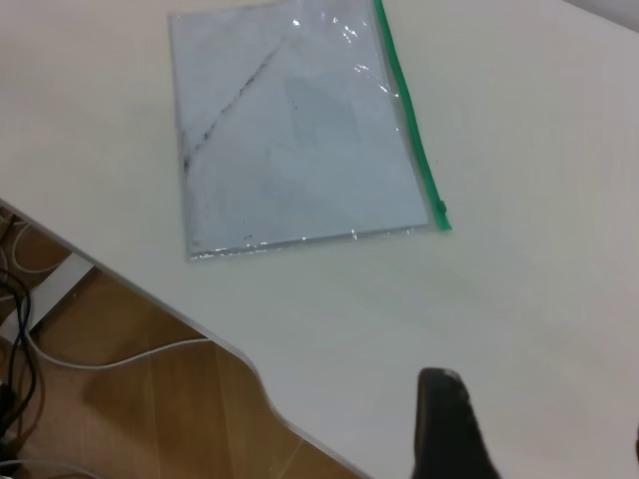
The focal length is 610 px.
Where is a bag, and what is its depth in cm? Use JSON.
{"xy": [290, 130], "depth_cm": 60.3}
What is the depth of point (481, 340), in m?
0.497
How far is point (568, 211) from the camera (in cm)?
56.8
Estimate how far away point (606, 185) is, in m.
0.586
